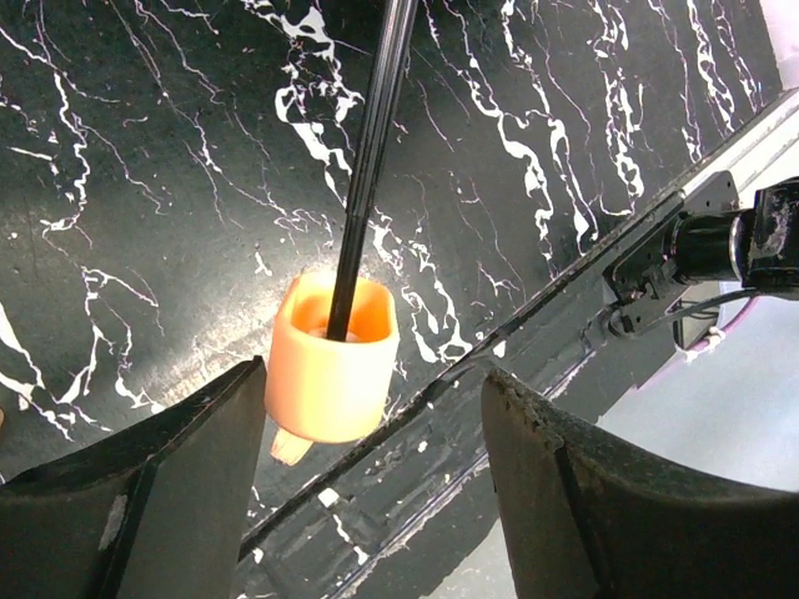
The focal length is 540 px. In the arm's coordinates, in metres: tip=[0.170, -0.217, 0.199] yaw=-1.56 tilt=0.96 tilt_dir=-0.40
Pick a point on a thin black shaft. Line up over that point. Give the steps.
Thin black shaft: pixel (386, 77)
Going straight down, the gripper lands at: (217, 327)
Offset right in the image ≈ -0.016 m, ignoring height (the point only appears right of the landing spot because of the viewpoint)
Offset up in the image ≈ 0.064 m
Image right, in the arm's axes = (cos(yaw), sin(yaw)) = (cos(-1.56), sin(-1.56)) = (0.011, -1.000)
Image up, in the arm's axes = (-sin(yaw), cos(yaw)) = (1.000, 0.011)
Move = offset right × image right + offset up × image up = -0.016 × (0.011, -1.000) + 0.064 × (1.000, 0.011) = (0.064, 0.017) m
Target = tip + move = (0.170, -0.217) + (0.064, 0.017) = (0.234, -0.200) m
Distance to move = √(0.064² + 0.017²) = 0.066 m
Lined up before moving (within 0.02 m)? 0.066 ≥ 0.02, so no
